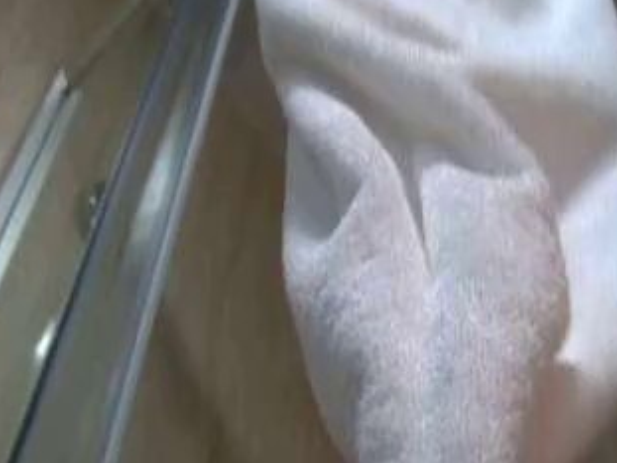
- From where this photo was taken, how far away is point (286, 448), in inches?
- 51.4 inches
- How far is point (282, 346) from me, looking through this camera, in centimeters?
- 139.6 centimeters
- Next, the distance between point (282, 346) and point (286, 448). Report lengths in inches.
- 6.7 inches
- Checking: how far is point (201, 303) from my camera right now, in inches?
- 50.6 inches
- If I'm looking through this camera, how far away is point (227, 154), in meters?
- 1.491 meters
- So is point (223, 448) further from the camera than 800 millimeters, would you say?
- Yes
